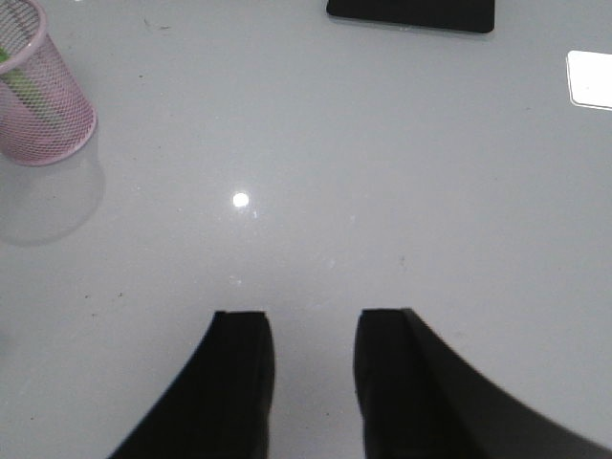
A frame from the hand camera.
the spot at pixel column 515, row 183 camera range: 371 mm
measured depth of the spot at pixel column 491, row 180: 372 mm
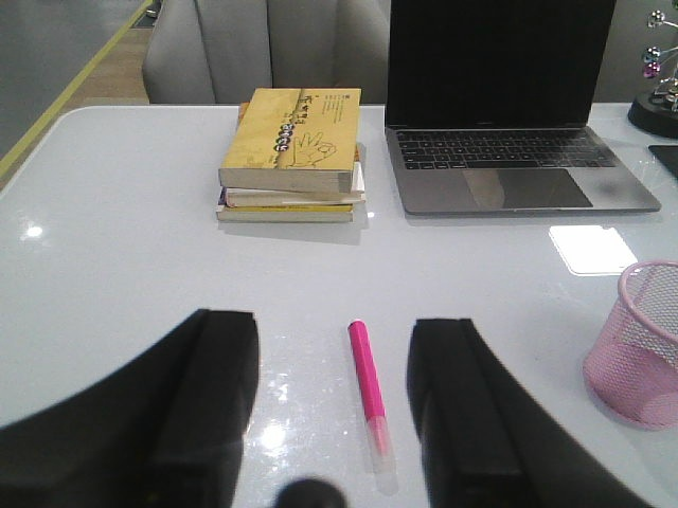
the spot at pixel column 463, row 397 camera range: 82 mm
measured depth of the spot at pixel column 425, row 200: 614 mm
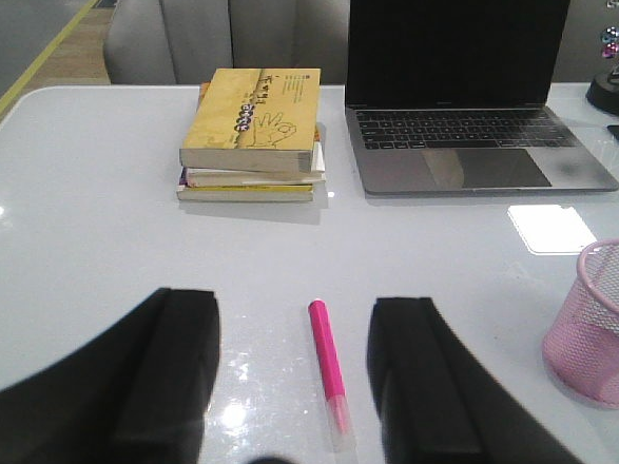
the spot at pixel column 110, row 266 camera range: 505 mm
measured depth of the spot at pixel column 88, row 219: 557 mm
